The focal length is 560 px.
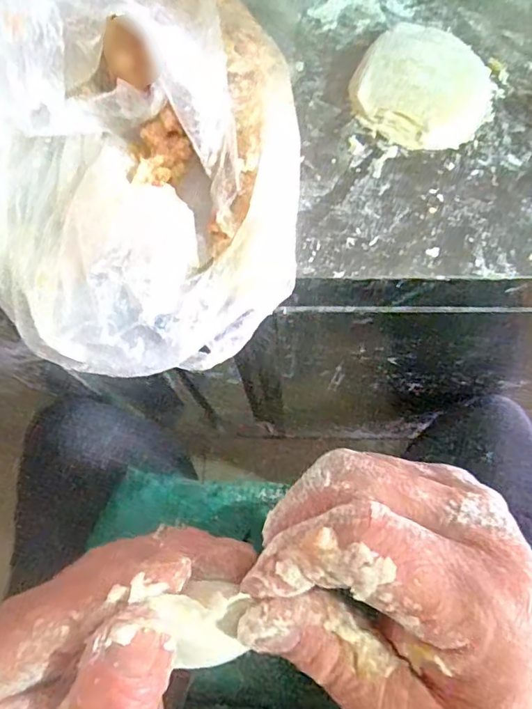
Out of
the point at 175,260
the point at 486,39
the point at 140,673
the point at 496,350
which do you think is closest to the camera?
the point at 140,673

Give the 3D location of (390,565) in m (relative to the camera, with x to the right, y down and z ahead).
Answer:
(0.033, 0.056, 0.146)

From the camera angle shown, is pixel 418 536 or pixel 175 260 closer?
pixel 418 536

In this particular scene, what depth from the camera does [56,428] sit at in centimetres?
57.4

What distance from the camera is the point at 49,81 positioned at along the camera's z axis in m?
0.28

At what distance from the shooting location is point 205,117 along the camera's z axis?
291 millimetres

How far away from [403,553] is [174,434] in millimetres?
456

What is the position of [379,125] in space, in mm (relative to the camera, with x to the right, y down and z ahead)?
(71, -143, 347)

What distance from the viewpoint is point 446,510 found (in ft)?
0.55

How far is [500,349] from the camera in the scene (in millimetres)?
553

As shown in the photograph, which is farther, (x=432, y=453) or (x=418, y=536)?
(x=432, y=453)

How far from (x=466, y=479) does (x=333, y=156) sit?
23.0 centimetres

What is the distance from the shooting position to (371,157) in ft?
1.13

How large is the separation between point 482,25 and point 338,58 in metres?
0.10

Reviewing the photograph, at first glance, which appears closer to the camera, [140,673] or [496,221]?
[140,673]

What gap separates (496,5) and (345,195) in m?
0.19

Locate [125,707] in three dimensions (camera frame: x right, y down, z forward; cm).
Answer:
(-3.8, 9.7, 15.2)

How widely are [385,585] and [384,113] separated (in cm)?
29.3

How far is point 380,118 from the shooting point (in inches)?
13.64

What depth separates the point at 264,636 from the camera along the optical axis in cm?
15.4

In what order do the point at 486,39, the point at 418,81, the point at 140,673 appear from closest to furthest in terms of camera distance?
the point at 140,673 → the point at 418,81 → the point at 486,39

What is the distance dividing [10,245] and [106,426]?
302 mm

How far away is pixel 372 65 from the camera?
0.35m
